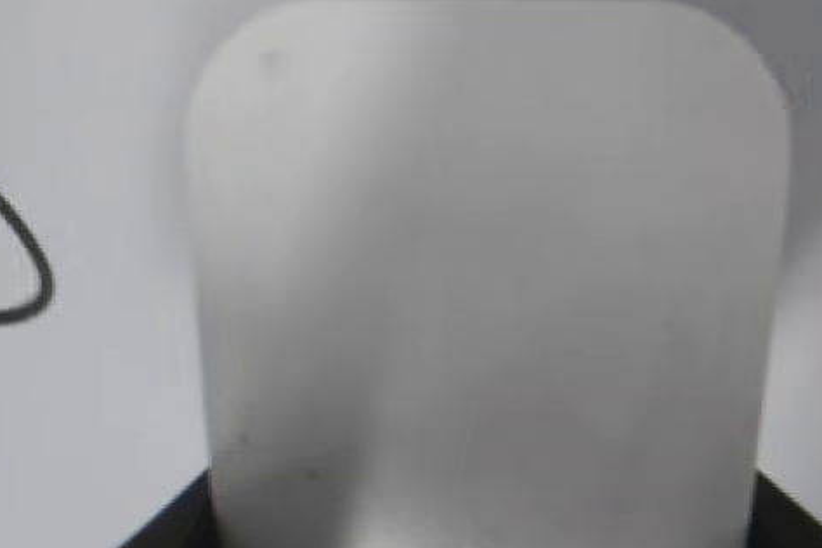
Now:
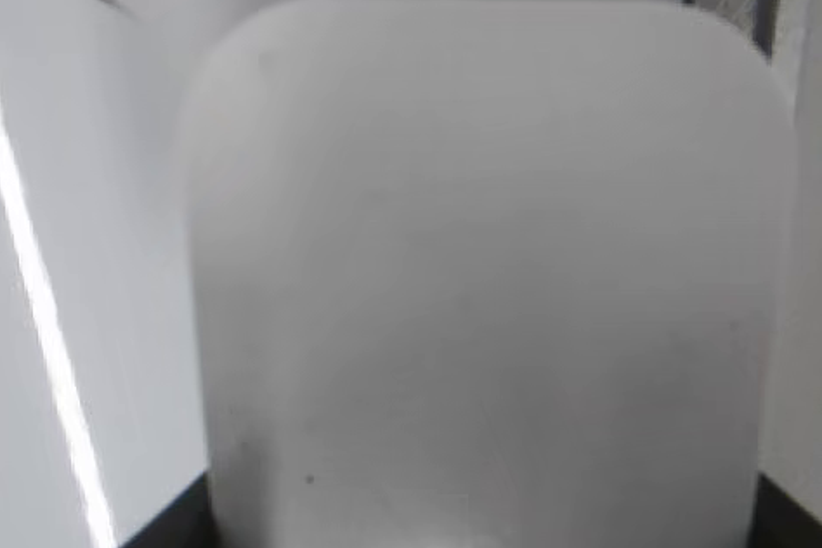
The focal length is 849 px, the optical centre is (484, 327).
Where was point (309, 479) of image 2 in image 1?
moved
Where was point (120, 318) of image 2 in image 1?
out of view
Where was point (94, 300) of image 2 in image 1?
out of view
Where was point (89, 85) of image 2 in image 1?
out of view
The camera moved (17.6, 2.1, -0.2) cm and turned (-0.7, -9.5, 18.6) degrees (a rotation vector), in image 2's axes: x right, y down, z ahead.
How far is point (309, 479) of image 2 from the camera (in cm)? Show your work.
Same point in image 1: it moved, so can't triangulate
Depth by eye ≈ 9.9 cm
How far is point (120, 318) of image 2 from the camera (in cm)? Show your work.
Same point in image 1: out of view, so can't triangulate
Depth by eye ≈ 16.3 cm
